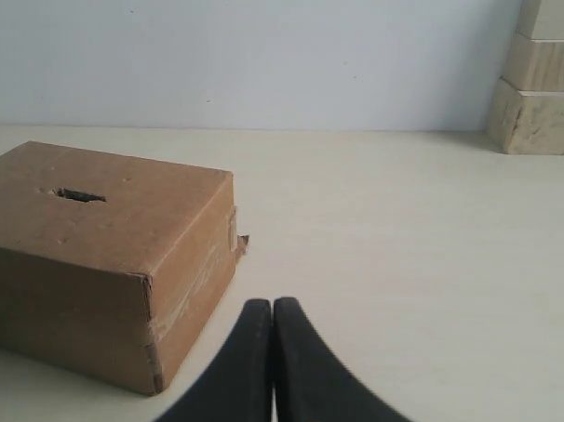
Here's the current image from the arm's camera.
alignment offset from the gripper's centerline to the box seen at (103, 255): Left 93 millimeters, then down 46 millimeters
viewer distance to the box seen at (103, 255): 266 millimeters
